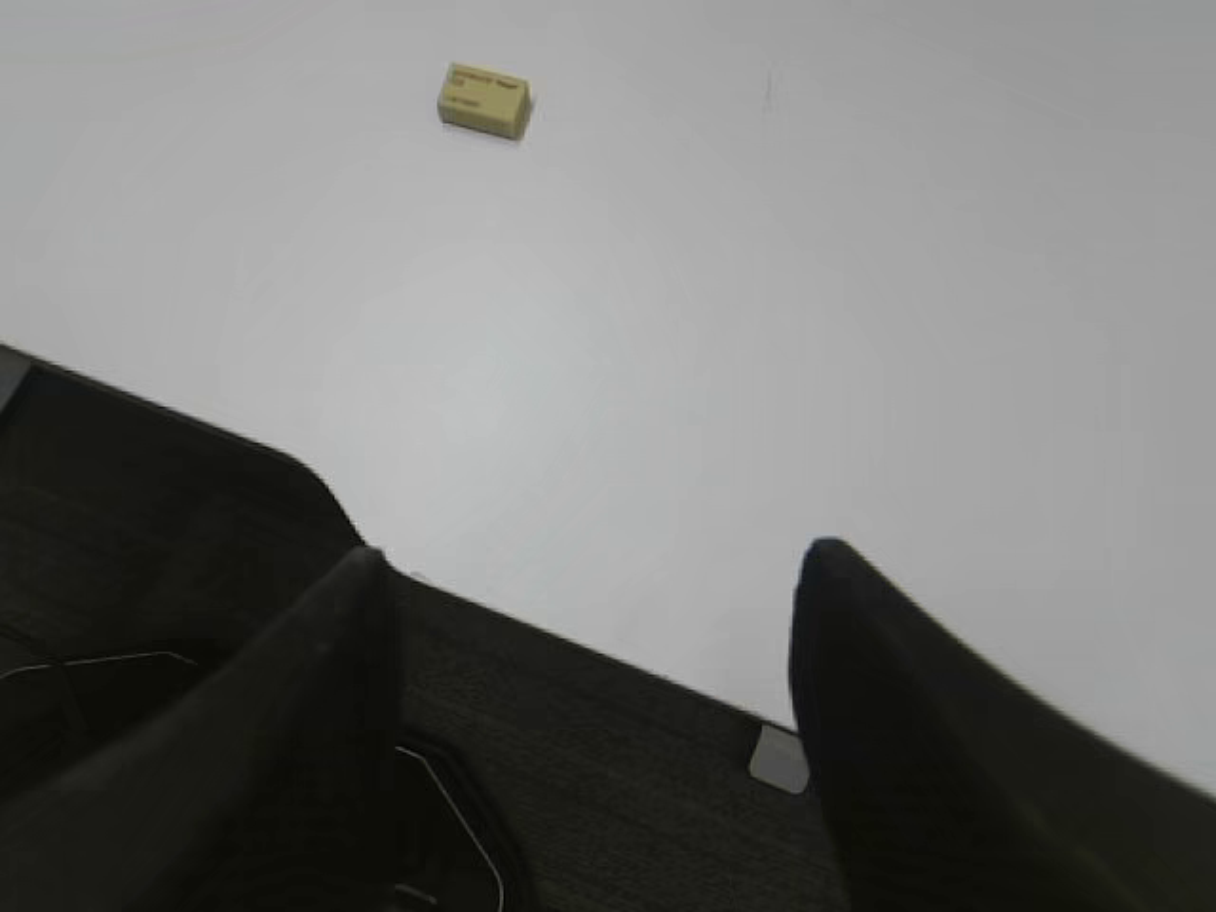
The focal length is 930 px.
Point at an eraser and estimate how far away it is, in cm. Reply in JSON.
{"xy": [479, 99], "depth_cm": 36.1}
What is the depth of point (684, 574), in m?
0.31
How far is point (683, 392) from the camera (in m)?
0.33
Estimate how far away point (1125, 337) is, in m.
0.34
